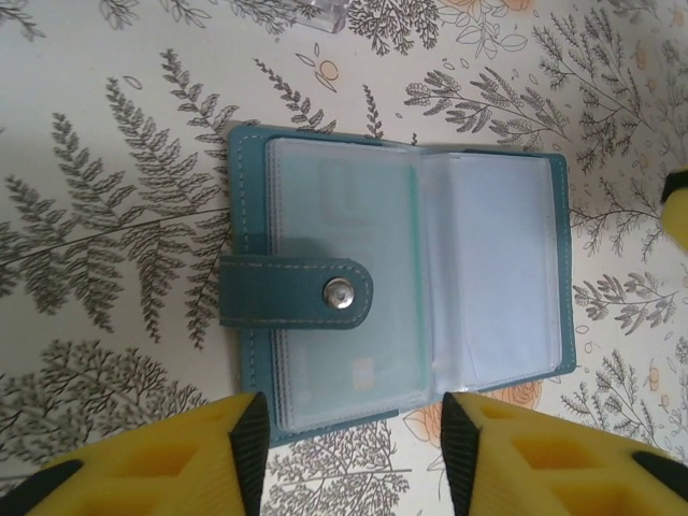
What's the minimum gripper opening that fits around the holder? Answer in cm. Roughly is fine.
Answer:
~10 centimetres
